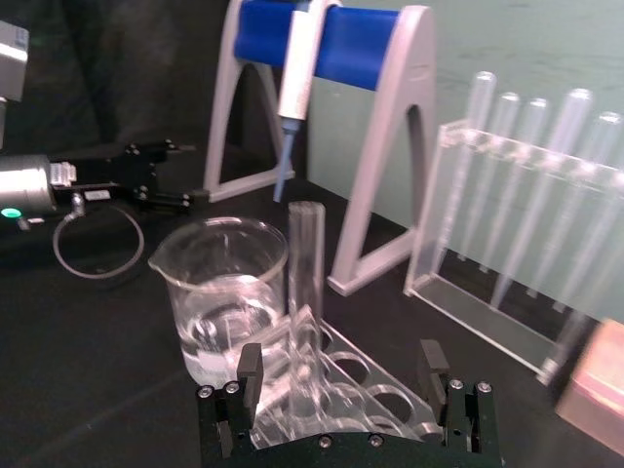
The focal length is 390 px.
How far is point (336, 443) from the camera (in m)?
0.111
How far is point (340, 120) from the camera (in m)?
0.937
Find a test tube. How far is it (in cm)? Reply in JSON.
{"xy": [577, 102], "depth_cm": 26.0}
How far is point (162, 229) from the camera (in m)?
0.519
